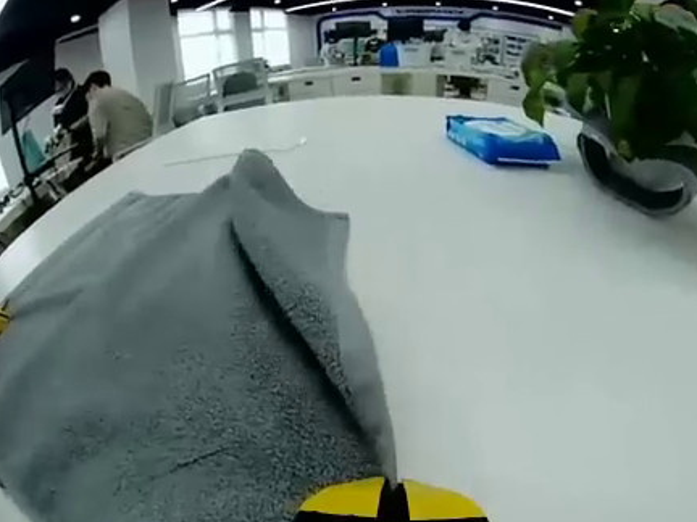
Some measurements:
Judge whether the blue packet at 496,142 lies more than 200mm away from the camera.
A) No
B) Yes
B
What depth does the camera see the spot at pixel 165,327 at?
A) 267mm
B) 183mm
B
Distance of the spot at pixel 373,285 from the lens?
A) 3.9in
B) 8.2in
B
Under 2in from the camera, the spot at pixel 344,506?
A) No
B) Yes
A
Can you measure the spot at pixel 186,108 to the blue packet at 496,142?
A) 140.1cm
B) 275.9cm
B
